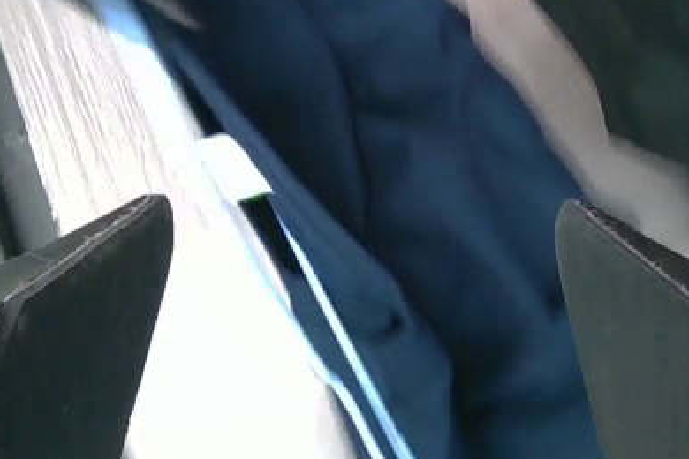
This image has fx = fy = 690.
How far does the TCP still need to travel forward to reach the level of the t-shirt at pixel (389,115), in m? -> 0.131
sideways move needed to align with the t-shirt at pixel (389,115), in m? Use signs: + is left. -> -0.010
